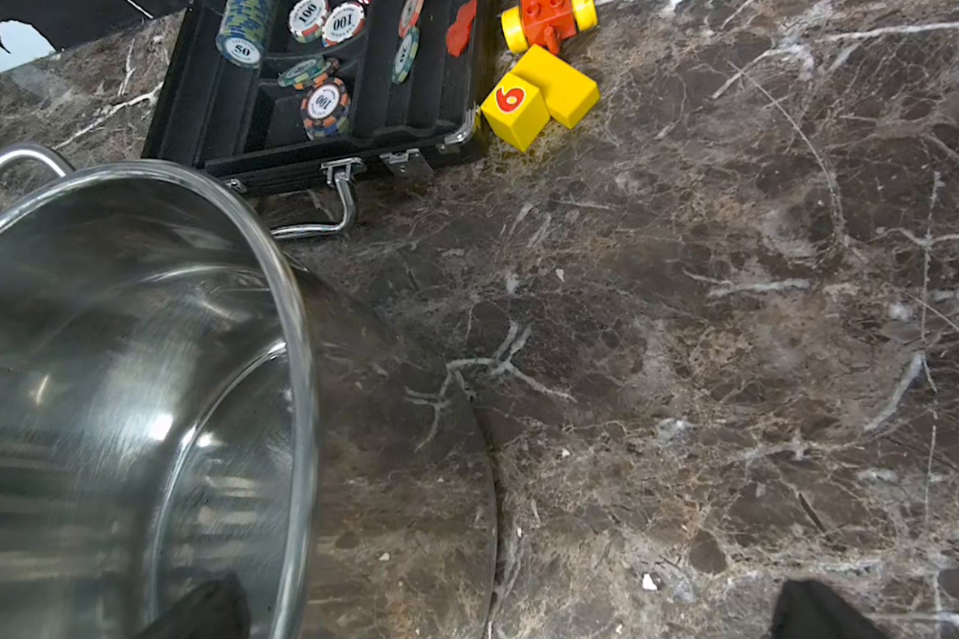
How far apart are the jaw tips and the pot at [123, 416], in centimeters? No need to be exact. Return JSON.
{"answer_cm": 31}

